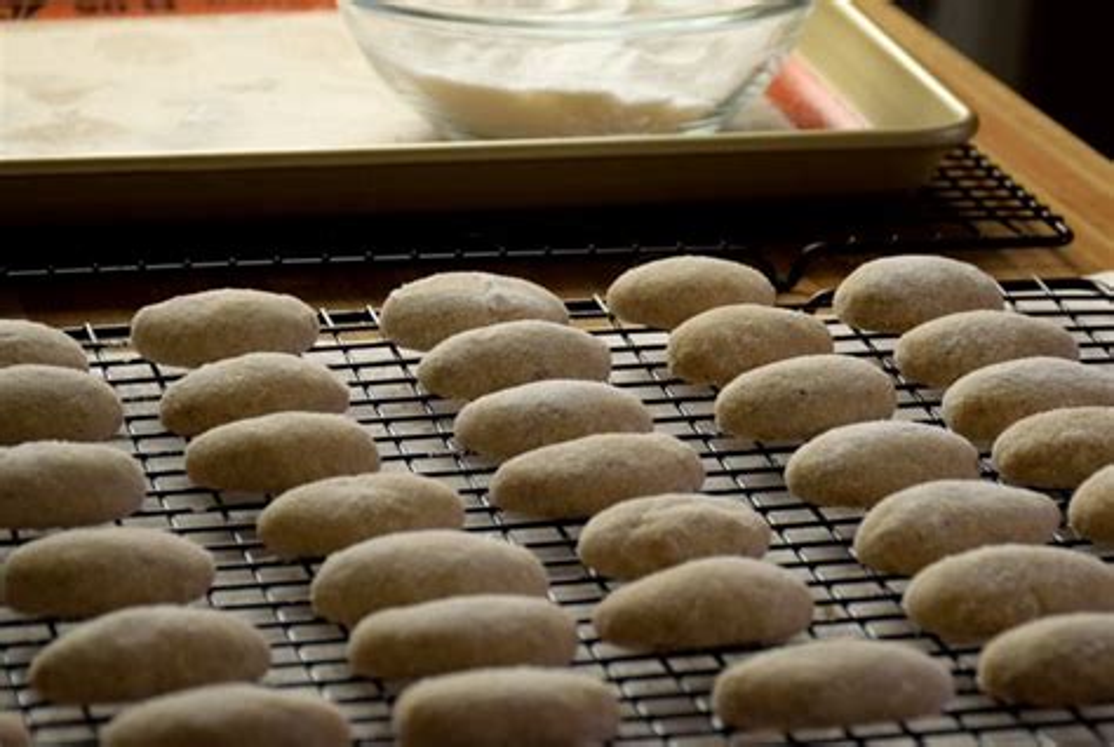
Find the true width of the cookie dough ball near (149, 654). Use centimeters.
Just about 2.3 centimeters.
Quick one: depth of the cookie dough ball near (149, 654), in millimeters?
Depth: 977 millimeters.
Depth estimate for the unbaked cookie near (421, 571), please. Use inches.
It's about 40.2 inches away.
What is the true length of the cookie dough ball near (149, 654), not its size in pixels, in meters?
0.061 meters or so.
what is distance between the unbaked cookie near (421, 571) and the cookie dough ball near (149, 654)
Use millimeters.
Around 84 millimeters.
